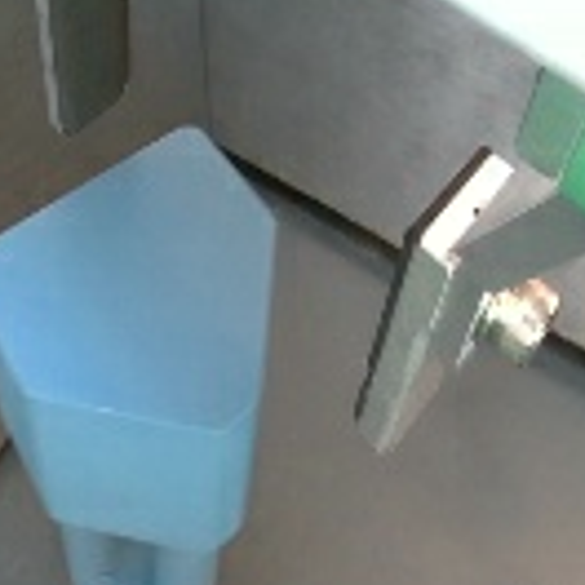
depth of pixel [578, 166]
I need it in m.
0.101 meters.

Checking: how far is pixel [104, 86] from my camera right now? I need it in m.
0.162 meters.

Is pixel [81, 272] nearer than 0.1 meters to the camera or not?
No.

